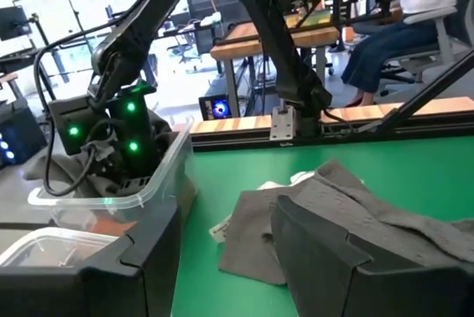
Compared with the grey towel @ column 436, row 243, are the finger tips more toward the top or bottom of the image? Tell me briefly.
The finger tips are nearer the top of the image than the grey towel @ column 436, row 243.
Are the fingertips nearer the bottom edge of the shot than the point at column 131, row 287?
No.
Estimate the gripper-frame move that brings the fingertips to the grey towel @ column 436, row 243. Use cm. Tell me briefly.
23.2 centimeters to the right, 12.2 centimeters down and 14.7 centimeters forward in the hand's frame.
